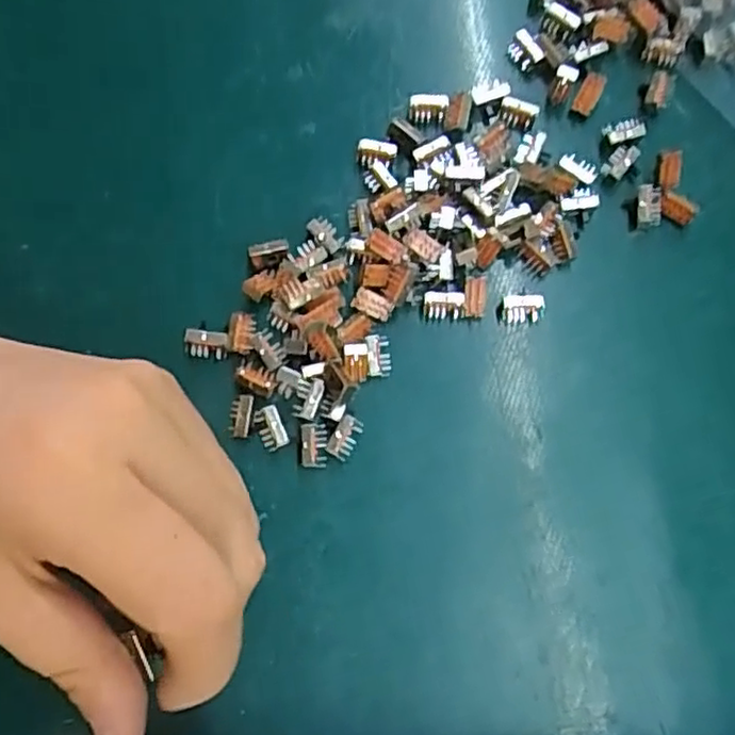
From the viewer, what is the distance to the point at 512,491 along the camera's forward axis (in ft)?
0.755

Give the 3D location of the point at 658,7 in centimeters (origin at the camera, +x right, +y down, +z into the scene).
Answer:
(10.1, -12.5, 25.2)

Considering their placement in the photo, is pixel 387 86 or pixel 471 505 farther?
pixel 387 86

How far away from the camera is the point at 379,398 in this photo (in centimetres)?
23.6

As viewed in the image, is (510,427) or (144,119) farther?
(144,119)

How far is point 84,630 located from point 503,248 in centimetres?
16.3

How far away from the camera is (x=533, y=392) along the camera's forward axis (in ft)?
0.777

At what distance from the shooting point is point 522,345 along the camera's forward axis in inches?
9.43

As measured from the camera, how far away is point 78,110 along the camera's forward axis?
0.351m

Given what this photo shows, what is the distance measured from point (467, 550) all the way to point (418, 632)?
0.029 metres

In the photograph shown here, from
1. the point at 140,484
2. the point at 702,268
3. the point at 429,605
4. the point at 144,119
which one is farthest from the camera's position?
the point at 144,119

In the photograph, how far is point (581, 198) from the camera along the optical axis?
24.2 cm

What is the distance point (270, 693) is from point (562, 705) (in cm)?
8.7

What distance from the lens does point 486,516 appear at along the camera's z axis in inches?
8.99

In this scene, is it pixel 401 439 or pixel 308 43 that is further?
pixel 308 43

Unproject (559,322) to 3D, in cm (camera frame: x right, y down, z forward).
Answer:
(6.4, -1.5, 24.0)

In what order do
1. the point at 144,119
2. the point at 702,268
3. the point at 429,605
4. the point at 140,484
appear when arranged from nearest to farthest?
the point at 140,484, the point at 429,605, the point at 702,268, the point at 144,119

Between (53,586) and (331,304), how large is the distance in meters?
0.114

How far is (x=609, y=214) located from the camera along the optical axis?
0.248 m

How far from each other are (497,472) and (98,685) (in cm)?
12.9

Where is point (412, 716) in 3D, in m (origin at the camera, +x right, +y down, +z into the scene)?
(0.013, 0.103, 0.214)

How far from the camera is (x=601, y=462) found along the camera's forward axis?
232 mm
